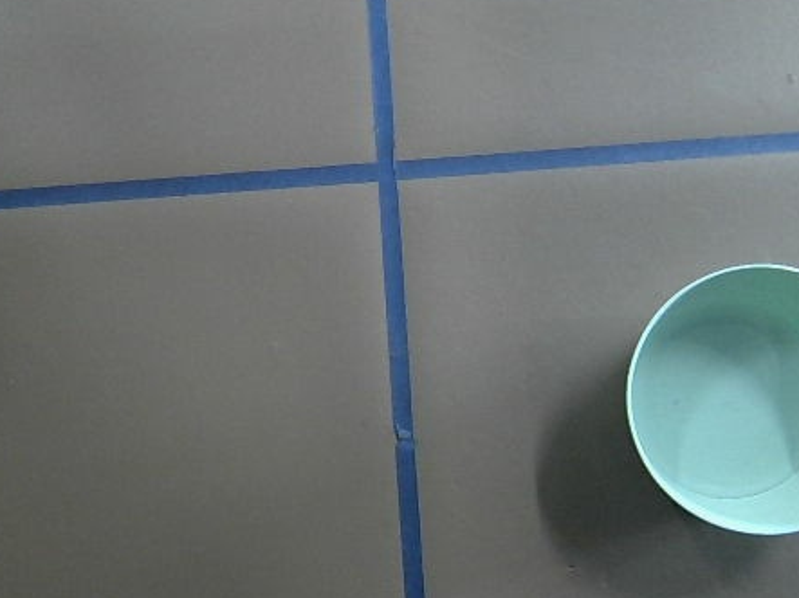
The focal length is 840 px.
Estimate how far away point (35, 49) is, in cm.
43.4
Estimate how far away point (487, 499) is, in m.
0.417
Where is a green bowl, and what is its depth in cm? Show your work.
Pixel: (765, 402)
Opposite edges: (763, 265), (763, 534)
Apparent span = 534 - 265 = 269 px
True span ~ 12.1 cm
Depth = focal length * true span / apparent span = 840 * 12.1 / 269 = 37.8 cm
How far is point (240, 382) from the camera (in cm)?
42.2
